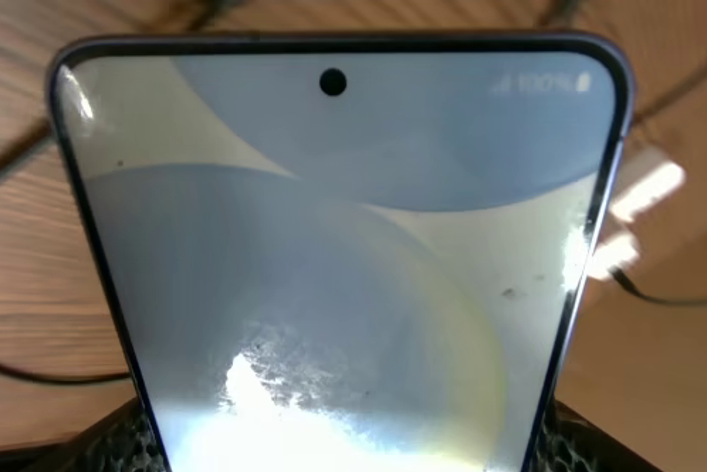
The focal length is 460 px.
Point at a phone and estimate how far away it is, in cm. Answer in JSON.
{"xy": [338, 256], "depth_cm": 7.1}
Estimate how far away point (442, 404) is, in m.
0.084
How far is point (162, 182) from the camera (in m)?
0.067
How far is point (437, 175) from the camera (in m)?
0.064
